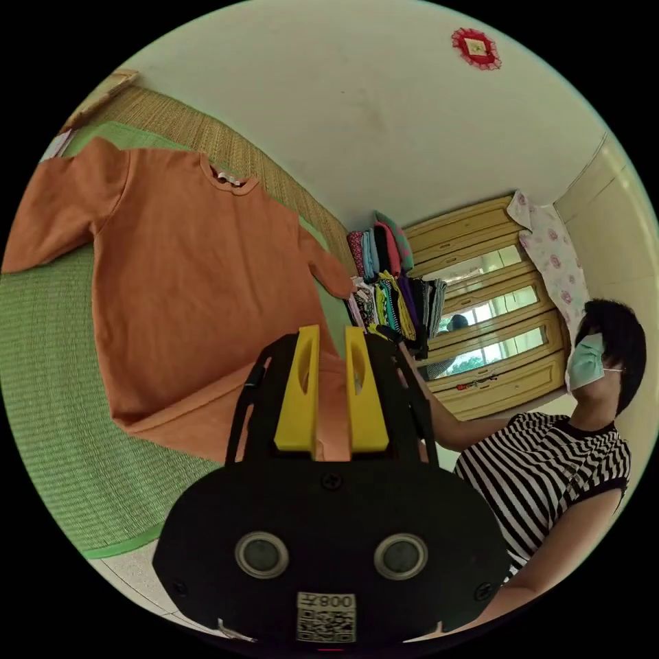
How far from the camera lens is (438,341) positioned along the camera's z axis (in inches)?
62.80

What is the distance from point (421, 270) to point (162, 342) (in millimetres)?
1795

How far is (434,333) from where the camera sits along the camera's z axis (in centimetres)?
124.1

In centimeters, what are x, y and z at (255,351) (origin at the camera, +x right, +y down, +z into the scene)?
(-16.0, 3.3, 37.5)

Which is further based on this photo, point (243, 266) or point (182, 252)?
point (243, 266)

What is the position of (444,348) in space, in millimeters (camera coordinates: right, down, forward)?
(1008, 115, 1578)

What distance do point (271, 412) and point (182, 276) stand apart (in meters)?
0.343

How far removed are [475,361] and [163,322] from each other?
78.94 inches

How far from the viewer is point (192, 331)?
0.898ft

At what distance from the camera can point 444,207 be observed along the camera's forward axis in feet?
4.363

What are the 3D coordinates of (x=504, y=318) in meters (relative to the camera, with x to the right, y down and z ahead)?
(1.546, -0.151, 1.320)

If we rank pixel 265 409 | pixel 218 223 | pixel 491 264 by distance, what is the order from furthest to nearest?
pixel 491 264 > pixel 218 223 > pixel 265 409

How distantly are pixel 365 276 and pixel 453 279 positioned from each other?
2.929ft

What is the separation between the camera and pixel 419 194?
3.743ft

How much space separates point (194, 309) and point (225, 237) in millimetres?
208

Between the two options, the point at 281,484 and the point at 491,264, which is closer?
the point at 281,484

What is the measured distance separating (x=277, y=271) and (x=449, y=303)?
61.58 inches

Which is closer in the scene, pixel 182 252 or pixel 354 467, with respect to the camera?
pixel 354 467

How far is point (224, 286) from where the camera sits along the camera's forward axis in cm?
35.5

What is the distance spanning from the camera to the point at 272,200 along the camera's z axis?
0.557 meters

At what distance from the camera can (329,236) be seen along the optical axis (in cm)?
102.9

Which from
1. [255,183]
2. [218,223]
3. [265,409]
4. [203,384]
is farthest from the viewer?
[255,183]

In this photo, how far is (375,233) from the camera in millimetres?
1277
